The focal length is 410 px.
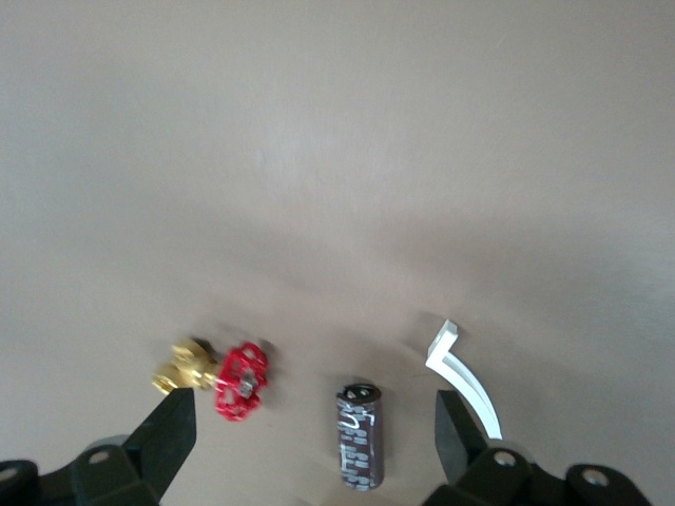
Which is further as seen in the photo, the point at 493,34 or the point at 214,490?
the point at 214,490

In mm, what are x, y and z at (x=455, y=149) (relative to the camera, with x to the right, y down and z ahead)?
(70, -66, 250)

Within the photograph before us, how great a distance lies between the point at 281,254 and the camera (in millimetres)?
284

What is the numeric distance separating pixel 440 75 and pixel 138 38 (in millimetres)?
213

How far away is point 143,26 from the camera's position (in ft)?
0.94

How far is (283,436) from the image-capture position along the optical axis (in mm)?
303

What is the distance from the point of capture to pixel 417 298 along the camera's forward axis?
0.875 ft

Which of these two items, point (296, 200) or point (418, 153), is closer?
point (418, 153)

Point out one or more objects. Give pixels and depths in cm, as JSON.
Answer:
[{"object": "capacitor", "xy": [359, 435], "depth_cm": 25.9}]

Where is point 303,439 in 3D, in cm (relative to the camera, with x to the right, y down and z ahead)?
(-2.8, 13.3, 29.9)

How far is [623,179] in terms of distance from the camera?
231 mm

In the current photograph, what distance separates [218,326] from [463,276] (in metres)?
0.18

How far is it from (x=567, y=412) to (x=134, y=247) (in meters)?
0.32

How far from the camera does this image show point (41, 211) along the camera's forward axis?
326 millimetres

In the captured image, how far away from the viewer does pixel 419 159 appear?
0.838 feet

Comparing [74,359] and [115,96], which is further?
[74,359]

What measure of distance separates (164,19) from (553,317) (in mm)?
326

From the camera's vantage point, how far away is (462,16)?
0.24 metres
